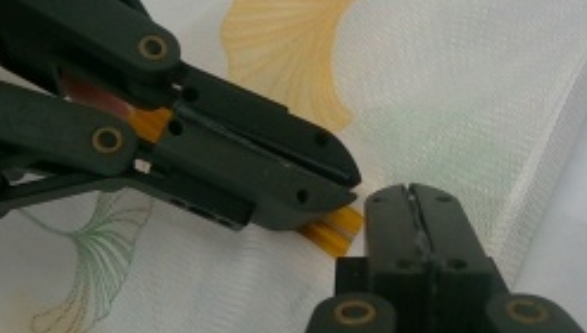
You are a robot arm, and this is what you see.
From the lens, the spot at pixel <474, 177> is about 105 millimetres away.
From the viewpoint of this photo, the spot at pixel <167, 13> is 179 millimetres away.
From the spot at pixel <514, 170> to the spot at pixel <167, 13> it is 126 millimetres.
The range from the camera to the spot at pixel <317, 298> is 106 millimetres.
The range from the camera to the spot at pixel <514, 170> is 102 millimetres.
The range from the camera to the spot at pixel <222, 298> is 125 millimetres.
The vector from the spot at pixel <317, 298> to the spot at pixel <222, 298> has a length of 29 millimetres.
